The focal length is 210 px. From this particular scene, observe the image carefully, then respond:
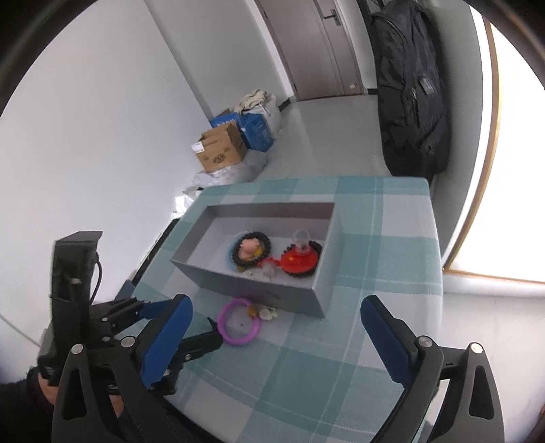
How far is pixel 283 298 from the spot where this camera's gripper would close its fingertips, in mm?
54

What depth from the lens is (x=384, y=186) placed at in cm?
27.5

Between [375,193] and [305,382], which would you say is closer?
[305,382]

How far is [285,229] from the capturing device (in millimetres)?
261

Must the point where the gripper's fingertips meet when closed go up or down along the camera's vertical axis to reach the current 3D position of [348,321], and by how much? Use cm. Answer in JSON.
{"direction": "down", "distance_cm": 4.3}

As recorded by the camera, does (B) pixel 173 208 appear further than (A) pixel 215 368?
Yes

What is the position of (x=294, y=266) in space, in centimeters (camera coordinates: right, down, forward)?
(1.8, 3.2, 22.5)

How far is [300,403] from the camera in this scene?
0.460 feet

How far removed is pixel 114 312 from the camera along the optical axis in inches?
6.40

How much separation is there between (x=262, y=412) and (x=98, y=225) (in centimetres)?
108.2

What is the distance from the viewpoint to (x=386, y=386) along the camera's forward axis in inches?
4.90

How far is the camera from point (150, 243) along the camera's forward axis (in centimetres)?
103.2

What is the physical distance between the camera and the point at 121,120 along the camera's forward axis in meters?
0.742

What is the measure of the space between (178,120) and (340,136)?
1078mm

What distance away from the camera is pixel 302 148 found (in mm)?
1327

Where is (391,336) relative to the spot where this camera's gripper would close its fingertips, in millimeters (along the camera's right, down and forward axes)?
(47, 6, -57)

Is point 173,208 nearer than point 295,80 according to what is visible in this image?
Yes

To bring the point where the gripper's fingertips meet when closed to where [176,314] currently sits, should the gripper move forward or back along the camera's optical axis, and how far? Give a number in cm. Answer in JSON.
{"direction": "back", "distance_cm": 4.1}

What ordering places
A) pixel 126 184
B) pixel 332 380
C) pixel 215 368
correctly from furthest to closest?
1. pixel 126 184
2. pixel 215 368
3. pixel 332 380

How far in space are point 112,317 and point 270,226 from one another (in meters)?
0.214

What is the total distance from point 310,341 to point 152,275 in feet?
0.966

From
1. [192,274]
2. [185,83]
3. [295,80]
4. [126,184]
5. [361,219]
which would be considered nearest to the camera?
[192,274]

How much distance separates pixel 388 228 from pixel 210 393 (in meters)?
0.276

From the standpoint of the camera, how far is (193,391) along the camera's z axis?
0.171 meters

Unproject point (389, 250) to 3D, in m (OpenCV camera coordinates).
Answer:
(0.124, 0.015, 0.211)

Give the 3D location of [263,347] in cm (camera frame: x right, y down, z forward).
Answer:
(-1.4, 11.1, 19.0)

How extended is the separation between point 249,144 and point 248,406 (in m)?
1.402
